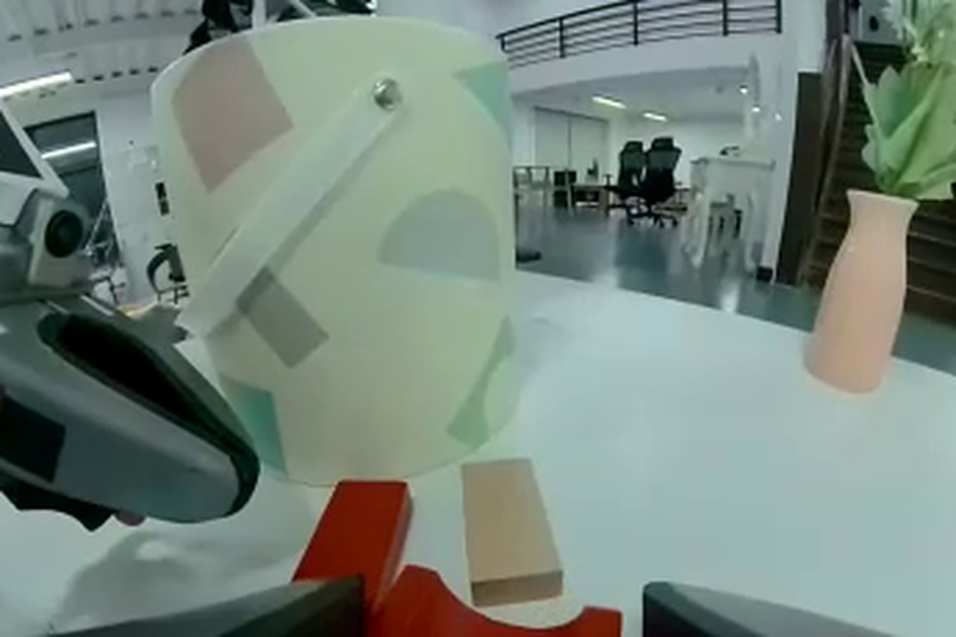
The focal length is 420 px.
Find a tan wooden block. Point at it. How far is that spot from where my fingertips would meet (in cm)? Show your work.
Where the fingertips would meet: at (474, 577), depth ≈ 10.7 cm
Tan wooden block: at (511, 549), depth ≈ 13.2 cm
Ahead = object depth − fingertip depth = 13.2 − 10.7 = 2.5 cm
Right of the fingertips ≈ 1.0 cm
Down from the fingertips ≈ 0.3 cm
Straight-line distance = √(ahead² + right² + down²) = √(2.5² + 1.0² + 0.3²) = 2.7 cm
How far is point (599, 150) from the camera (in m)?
4.981
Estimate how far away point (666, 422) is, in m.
0.220
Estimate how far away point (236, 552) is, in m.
0.147
